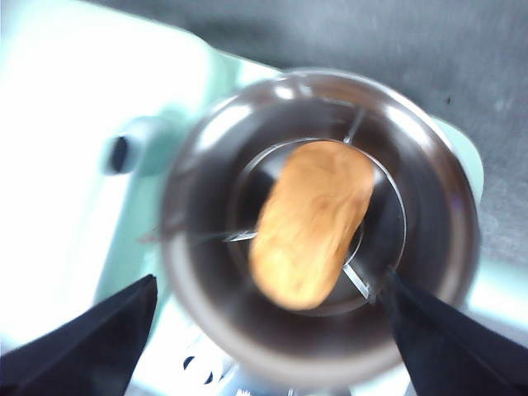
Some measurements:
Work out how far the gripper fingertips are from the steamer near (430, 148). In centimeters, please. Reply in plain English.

9.1 cm in a straight line.

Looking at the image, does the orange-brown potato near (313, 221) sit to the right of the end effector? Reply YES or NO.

YES

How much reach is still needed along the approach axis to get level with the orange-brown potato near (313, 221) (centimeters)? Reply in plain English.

7.0 cm.

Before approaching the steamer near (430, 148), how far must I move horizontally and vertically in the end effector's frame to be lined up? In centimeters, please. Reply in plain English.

Go 6.7 cm right and 3.4 cm up.

